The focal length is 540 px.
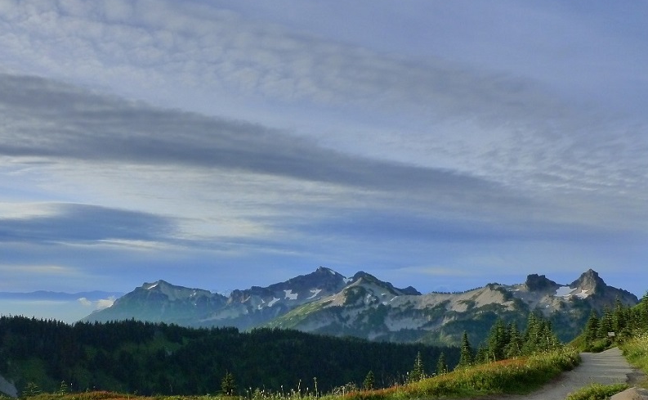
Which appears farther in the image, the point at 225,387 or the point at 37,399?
the point at 225,387

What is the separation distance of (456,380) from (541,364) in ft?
29.2

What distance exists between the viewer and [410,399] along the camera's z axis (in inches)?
828

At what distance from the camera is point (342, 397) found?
69.1ft

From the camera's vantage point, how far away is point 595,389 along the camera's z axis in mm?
18266

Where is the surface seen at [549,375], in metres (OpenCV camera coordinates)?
(11.87, 9.22, 28.76)

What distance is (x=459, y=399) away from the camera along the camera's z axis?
70.4ft

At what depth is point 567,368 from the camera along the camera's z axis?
33900 millimetres

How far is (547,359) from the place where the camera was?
32.6 m

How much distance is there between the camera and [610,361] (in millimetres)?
41254

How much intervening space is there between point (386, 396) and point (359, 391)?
1369 millimetres

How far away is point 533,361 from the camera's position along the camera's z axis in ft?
103

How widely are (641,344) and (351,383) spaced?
124 ft

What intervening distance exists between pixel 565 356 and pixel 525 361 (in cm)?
644

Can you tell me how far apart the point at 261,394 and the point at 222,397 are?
7.77m

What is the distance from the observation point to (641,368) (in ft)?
115

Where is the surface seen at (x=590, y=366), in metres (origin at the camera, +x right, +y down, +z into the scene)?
(18.31, 11.36, 37.53)

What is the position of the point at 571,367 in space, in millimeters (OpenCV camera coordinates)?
(15821, 10668, 34902)

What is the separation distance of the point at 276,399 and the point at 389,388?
5006mm
